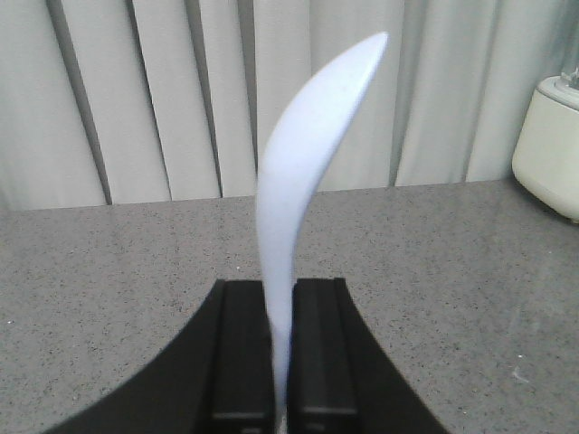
**Question:** Depth to point (307, 180), please.
**Answer:** 93 mm

**Question:** Any idea how far point (201, 419) is from point (307, 180)?
**Answer:** 48 mm

**Question:** Estimate the true distance between point (191, 60) and point (42, 31).
**Answer:** 195 mm

**Question:** From the camera's point of view, is point (115, 89) or point (201, 419) farther away?
**Answer:** point (115, 89)

**Question:** What depth does the camera see point (105, 253) at?
**Answer:** 613 mm

**Question:** What depth does the camera see point (191, 60) at?
**Answer:** 620 mm

**Question:** At what distance from the camera does point (42, 31) appear?
**Answer:** 595 mm

